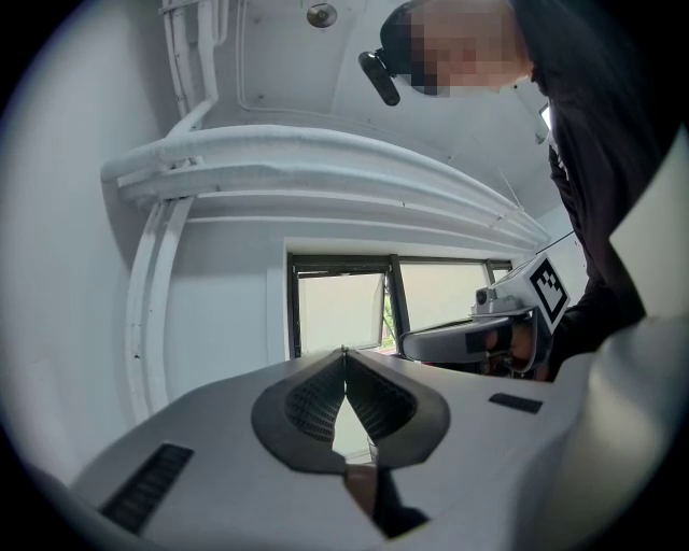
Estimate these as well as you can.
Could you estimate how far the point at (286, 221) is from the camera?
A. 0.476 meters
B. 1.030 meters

B. 1.030 meters

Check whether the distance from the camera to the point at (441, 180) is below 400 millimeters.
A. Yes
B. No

B. No

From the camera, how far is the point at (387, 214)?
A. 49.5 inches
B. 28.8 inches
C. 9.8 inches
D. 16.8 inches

A. 49.5 inches

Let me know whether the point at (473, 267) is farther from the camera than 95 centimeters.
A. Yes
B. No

A. Yes

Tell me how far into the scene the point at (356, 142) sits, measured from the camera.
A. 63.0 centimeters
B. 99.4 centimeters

A. 63.0 centimeters

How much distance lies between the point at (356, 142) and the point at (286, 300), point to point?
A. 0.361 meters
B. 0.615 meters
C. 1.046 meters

C. 1.046 meters

